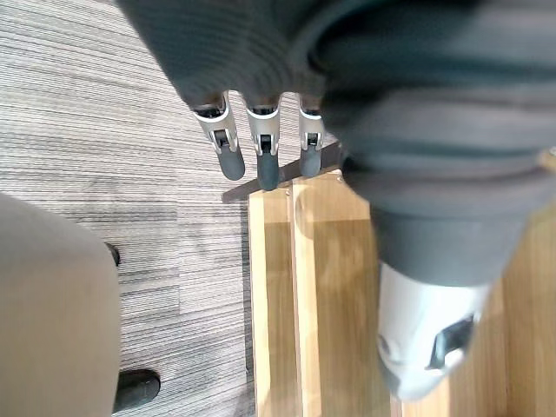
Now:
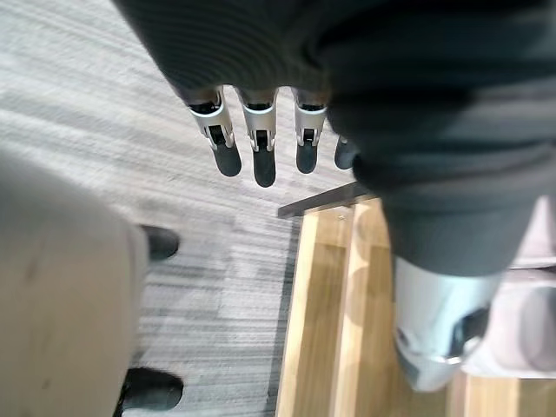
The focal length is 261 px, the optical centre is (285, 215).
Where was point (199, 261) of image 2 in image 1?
[146, 264]
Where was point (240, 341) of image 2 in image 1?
[209, 330]
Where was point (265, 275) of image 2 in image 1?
[222, 263]
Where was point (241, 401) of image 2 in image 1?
[221, 381]
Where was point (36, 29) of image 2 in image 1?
out of view
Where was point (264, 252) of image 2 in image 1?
[216, 240]
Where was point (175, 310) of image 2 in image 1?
[133, 317]
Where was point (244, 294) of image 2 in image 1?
[204, 286]
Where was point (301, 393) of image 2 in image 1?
[274, 362]
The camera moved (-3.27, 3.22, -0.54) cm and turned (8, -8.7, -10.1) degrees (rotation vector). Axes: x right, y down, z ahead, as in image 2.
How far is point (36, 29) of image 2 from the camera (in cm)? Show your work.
Match in image 1: out of view, so can't triangulate
Depth ≈ 46.7 cm
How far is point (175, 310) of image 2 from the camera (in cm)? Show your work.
Match in image 1: (133, 317)
Lens distortion: small
Without the rotation = (133, 317) rotated by (-8, 8.7, 10.1) degrees = (157, 326)
Shift in x = 157 - 175 = -18 px
Pixels from centre = 157 - 285 = -128 px
Depth = (focal length · move right - pixels from centre · move ahead) / shift = (261 · (-3.27) - (-128) · (-0.54)) / (-18) = (-853.47 - 69.12) / (-18) = -922.59 / (-18) = 51.3 cm
